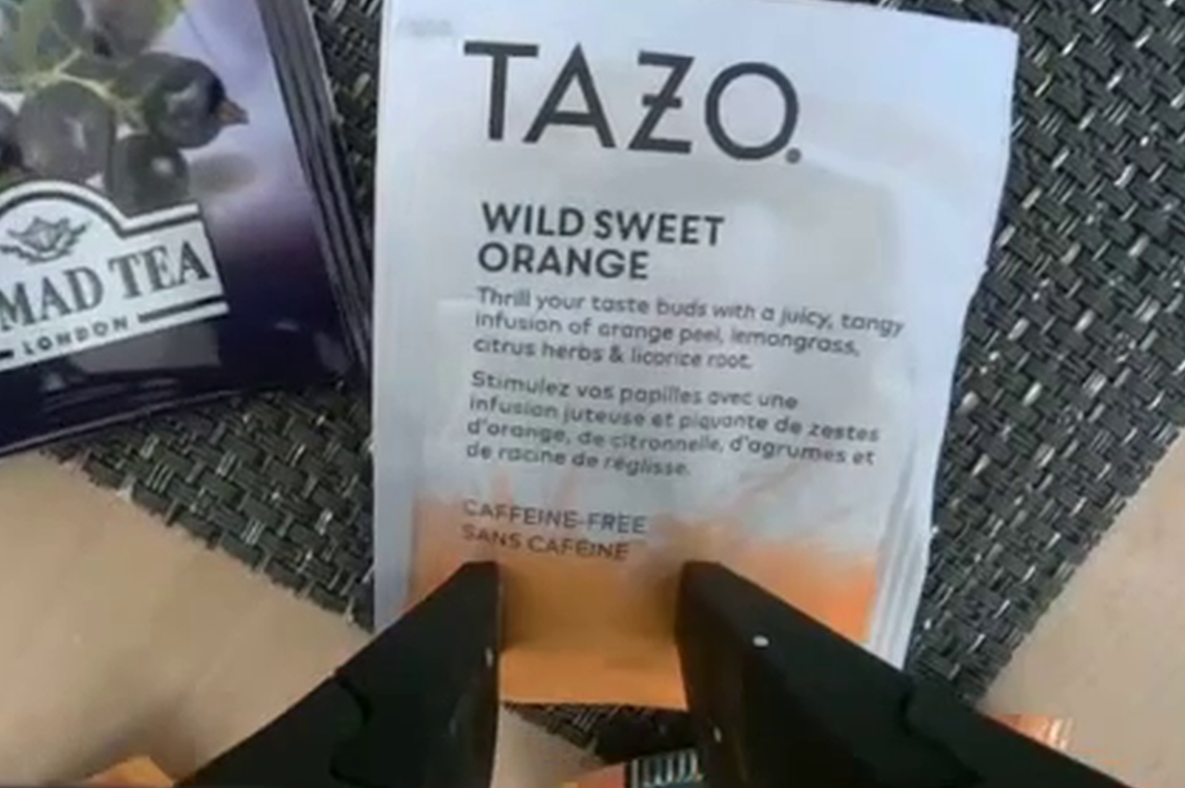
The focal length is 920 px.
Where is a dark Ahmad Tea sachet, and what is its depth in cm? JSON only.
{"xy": [18, 177], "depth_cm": 9.9}
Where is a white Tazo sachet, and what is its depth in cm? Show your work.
Position in the image: (681, 350)
Edges: (376, 328), (953, 370)
Size in pixels = √((953 - 376)² + (370 - 328)²) = 579 px
Real size ≈ 6.9 cm
Distance from the camera = focal length × real size / size in pixels = 920 × 6.9 / 579 = 11.0 cm
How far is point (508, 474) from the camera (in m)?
0.11
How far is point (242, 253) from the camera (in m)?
0.10
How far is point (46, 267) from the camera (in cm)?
10.1
